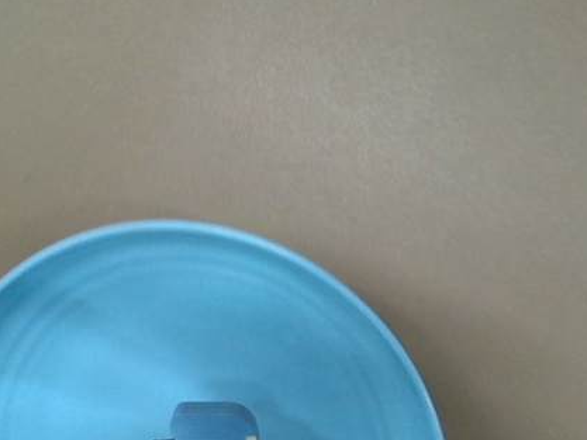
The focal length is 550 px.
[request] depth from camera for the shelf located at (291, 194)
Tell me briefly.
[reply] I don't see the shelf anywhere in the frame.
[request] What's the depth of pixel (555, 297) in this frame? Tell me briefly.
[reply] It's roughly 20.5 cm from the lens.
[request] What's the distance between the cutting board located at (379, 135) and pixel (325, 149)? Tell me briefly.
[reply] I can't tell, because I don't see any cutting board.
